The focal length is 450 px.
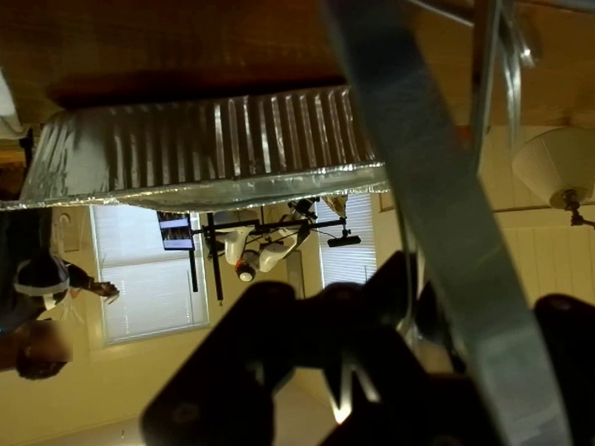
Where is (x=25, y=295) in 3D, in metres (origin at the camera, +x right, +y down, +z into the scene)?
(-1.106, 0.296, 1.946)

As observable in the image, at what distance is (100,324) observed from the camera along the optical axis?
4.202 m

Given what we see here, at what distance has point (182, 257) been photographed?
4476 millimetres

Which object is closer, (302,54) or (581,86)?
(302,54)

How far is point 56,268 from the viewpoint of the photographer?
192.9cm

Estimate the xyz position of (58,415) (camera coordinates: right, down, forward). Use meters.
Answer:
(-2.051, 1.668, 4.083)

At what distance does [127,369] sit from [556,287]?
3790mm

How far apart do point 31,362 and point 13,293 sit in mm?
1103

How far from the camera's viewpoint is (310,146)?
0.944 ft

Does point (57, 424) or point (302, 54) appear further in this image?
point (57, 424)

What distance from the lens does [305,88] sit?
1.040ft

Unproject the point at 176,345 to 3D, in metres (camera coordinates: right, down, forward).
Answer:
(-1.145, 1.166, 4.423)

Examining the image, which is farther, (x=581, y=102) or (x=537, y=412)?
(x=581, y=102)

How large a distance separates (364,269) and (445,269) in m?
3.037

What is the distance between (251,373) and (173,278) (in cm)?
453.2

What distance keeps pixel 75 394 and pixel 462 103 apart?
4564 mm

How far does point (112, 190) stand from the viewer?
277 millimetres

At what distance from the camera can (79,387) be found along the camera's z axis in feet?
13.597

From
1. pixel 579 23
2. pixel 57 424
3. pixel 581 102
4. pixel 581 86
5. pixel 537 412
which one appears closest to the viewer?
pixel 537 412

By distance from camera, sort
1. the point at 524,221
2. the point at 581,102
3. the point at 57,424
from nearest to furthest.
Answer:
the point at 581,102 → the point at 524,221 → the point at 57,424

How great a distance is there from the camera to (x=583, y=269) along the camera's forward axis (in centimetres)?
155.5

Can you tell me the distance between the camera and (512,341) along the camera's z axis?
0.073m

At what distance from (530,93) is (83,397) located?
4605mm
